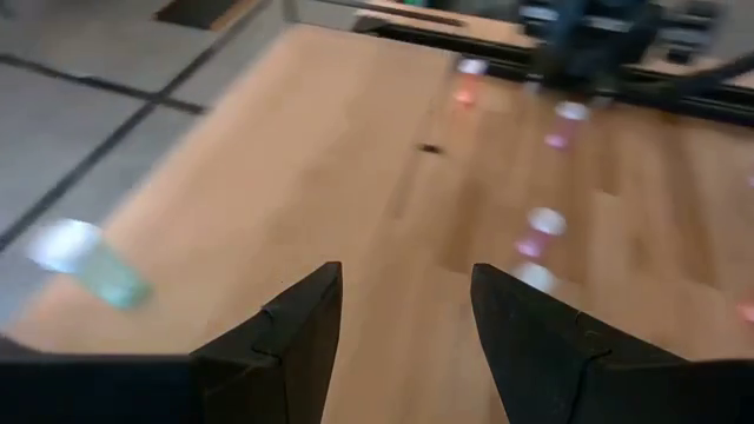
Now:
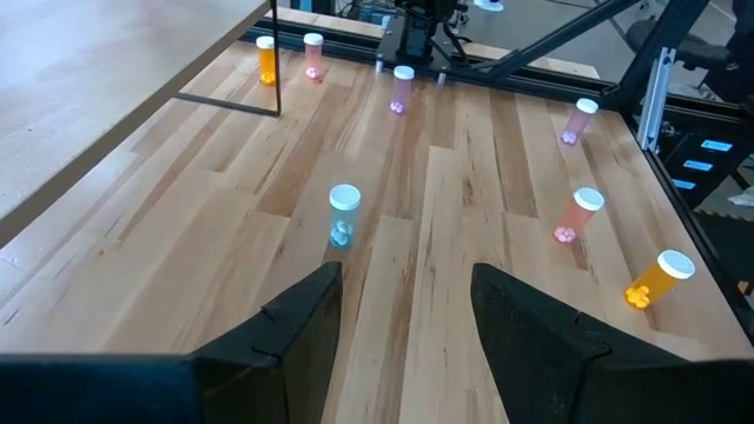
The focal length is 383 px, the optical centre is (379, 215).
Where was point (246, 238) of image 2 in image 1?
[428, 296]
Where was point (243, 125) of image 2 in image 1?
[407, 164]
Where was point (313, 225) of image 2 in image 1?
hidden
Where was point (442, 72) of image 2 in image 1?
[606, 95]
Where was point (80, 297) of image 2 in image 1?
hidden
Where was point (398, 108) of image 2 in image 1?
[559, 145]
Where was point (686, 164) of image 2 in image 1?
out of view
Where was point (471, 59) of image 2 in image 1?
[643, 75]
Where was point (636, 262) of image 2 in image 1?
out of view
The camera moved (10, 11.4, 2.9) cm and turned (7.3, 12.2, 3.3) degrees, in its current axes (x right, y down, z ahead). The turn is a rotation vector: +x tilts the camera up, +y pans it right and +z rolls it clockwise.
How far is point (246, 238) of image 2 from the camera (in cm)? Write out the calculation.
Match in image 1: (428, 296)
Lens distortion: small
Corrected for the turn = (428, 296) rotated by (-7.3, -12.2, -3.3) degrees = (352, 347)
Disparity in y = 347 - 238 = 109 px
Pixels from centre = 347 - 215 = 132 px
Depth = (focal length * move down - pixels from centre * move ahead) / disparity = (383 * 11.4 - 132 * 2.9) / 109 = (4366.2 - 382.8) / 109 = 3983.4 / 109 = 36.5 cm
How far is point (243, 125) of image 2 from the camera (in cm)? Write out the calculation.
Match in image 1: (407, 164)
Lens distortion: small
Corrected for the turn = (407, 164) rotated by (-7.3, -12.2, -3.3) degrees = (324, 214)
Disparity in y = 214 - 125 = 89 px
Pixels from centre = 214 - 215 = -1 px
Depth = (focal length * move down - pixels from centre * move ahead) / disparity = (383 * 11.4 - (-1) * 2.9) / 89 = (4366.2 - (-2.9)) / 89 = 4369.1 / 89 = 49.1 cm
